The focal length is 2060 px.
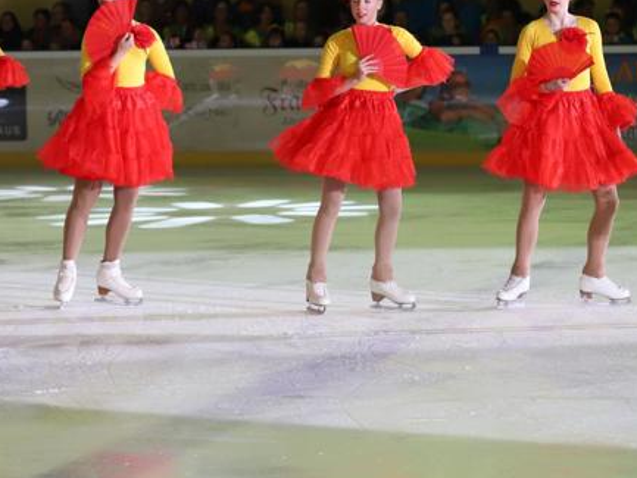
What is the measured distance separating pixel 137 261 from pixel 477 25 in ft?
30.8

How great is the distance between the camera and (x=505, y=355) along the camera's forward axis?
7.89 m

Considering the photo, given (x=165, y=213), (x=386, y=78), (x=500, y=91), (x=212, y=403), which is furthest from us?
(x=500, y=91)

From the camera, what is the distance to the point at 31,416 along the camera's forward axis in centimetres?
663

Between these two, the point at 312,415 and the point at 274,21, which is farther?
the point at 274,21

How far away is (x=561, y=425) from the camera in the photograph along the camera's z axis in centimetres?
642

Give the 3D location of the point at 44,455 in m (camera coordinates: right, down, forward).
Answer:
(-0.79, 0.63, 6.00)

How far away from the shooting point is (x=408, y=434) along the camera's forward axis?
20.6 feet

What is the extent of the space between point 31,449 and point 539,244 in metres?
6.44

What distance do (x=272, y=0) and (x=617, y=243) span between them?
29.1 feet

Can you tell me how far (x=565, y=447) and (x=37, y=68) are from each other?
1482cm

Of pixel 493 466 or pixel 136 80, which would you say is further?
pixel 136 80

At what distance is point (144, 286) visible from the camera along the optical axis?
10.2 meters

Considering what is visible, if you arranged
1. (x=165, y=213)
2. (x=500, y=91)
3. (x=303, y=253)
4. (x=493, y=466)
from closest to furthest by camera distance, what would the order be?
(x=493, y=466), (x=303, y=253), (x=165, y=213), (x=500, y=91)

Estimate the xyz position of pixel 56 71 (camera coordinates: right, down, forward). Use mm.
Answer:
(-2571, -1647, 20205)

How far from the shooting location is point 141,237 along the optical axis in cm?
1272

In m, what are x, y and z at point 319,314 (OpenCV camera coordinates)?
(0.01, 0.33, 9.05)

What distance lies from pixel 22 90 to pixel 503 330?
12.3 meters

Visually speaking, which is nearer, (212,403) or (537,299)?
(212,403)

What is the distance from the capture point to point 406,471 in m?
5.74

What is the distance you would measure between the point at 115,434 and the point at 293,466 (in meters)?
0.75

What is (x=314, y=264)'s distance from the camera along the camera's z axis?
9.04 m

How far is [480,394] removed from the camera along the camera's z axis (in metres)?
7.00
